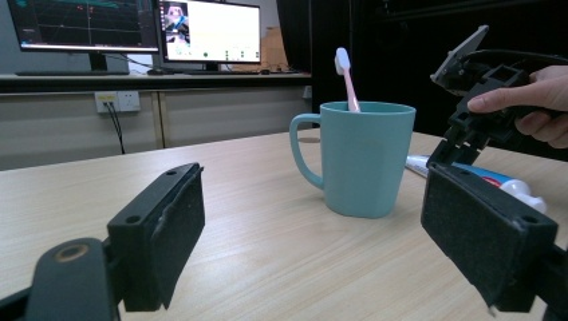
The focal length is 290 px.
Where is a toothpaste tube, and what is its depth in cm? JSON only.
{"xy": [509, 183], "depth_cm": 27.3}
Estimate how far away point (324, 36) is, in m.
1.404
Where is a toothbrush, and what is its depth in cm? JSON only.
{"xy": [342, 58], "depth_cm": 32.7}
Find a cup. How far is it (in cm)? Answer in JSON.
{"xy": [366, 137], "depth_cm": 24.2}
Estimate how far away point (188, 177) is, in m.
0.090
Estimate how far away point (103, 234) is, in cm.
24.5
